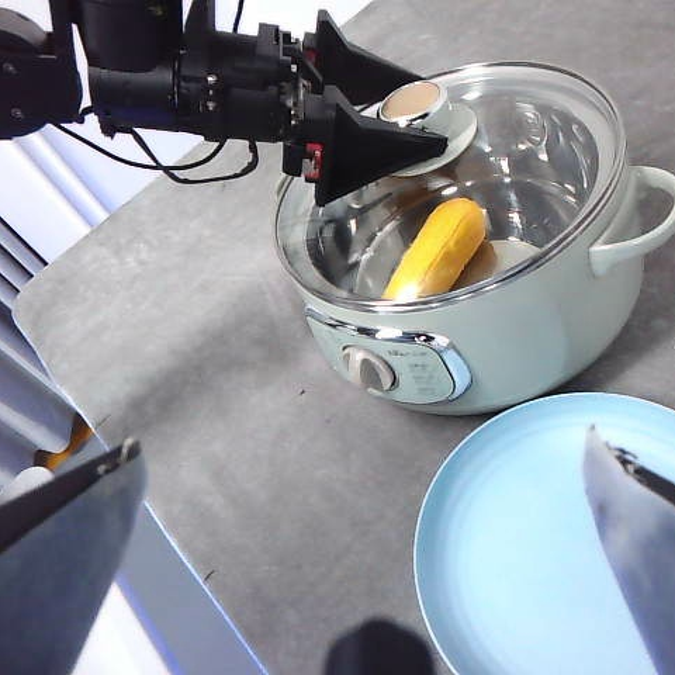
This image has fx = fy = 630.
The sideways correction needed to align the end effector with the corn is 6.2 cm right.
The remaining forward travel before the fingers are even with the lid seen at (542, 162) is 37.2 cm.
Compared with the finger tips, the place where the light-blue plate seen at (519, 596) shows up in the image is lower.
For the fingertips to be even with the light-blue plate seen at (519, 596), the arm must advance 17.6 cm.
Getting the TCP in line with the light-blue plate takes 8.8 cm right and 20.5 cm down.
